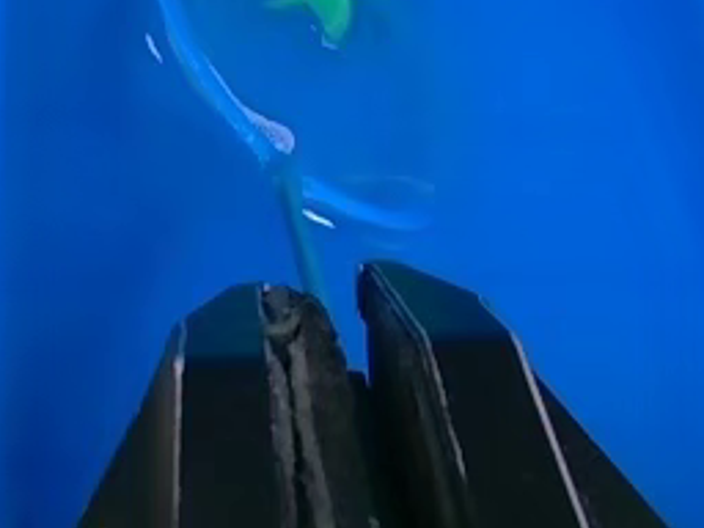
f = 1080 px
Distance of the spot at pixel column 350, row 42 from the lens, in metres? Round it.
Somewhere near 0.19 m.
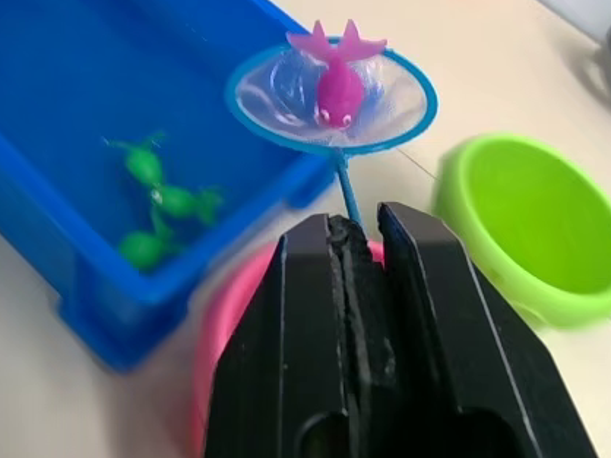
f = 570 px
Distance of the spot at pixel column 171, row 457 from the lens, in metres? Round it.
Somewhere near 0.23 m.
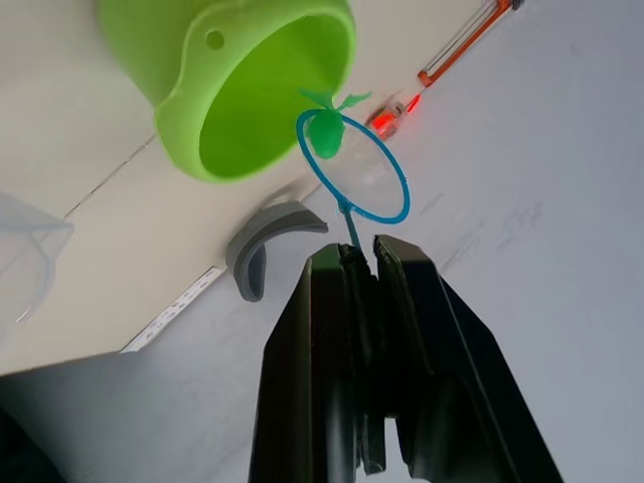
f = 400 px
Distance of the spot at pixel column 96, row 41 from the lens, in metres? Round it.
Somewhere near 0.18 m.
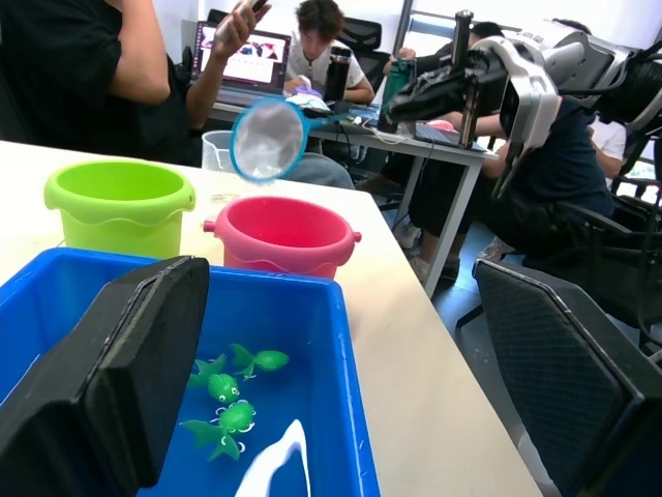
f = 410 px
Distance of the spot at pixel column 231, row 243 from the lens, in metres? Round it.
Somewhere near 0.33 m.
